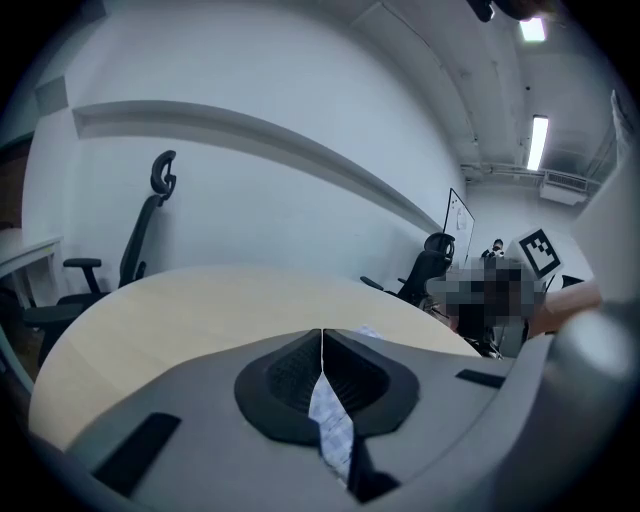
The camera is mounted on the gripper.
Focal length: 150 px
Check whether the distance from the camera to pixel (226, 313) is below 40 centimetres. Answer yes or no. Yes
Depth of pixel (318, 294) minus depth of pixel (432, 347)? Round it. Spell it out. Twenty-one centimetres
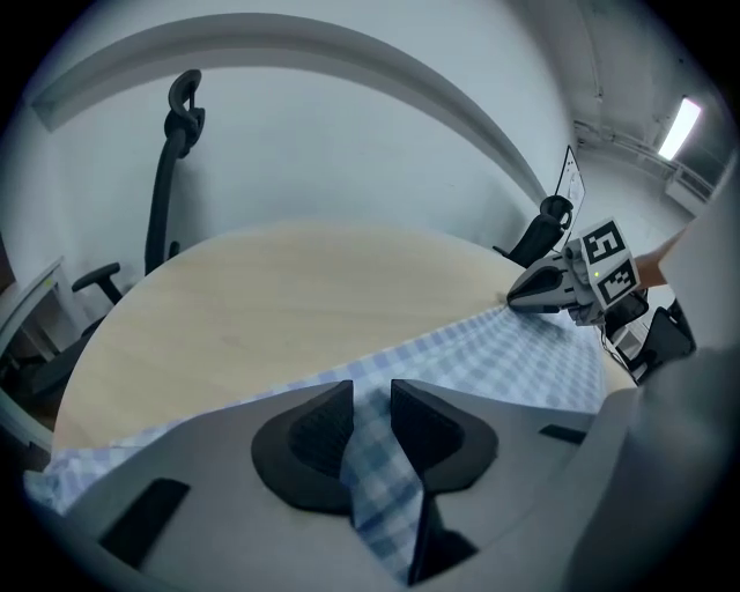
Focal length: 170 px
Check whether the distance from the camera to pixel (450, 347) is below 30 centimetres. Answer yes or no. Yes
Depth of pixel (333, 198) minus depth of pixel (325, 396)? Round it. Spell it out. Sixty-eight centimetres
